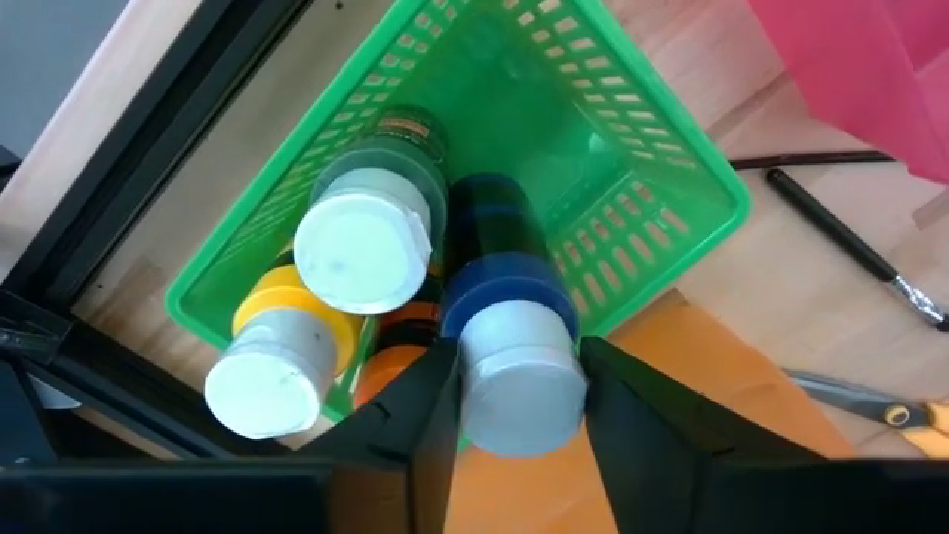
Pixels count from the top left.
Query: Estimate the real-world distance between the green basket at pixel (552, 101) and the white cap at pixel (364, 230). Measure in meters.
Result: It comes to 0.112 meters.
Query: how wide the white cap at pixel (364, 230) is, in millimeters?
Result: The white cap at pixel (364, 230): about 26 millimeters.
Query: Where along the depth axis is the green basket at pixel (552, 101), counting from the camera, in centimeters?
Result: 18.0 centimeters, roughly.
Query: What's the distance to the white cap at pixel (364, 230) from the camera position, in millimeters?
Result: 96 millimeters from the camera.
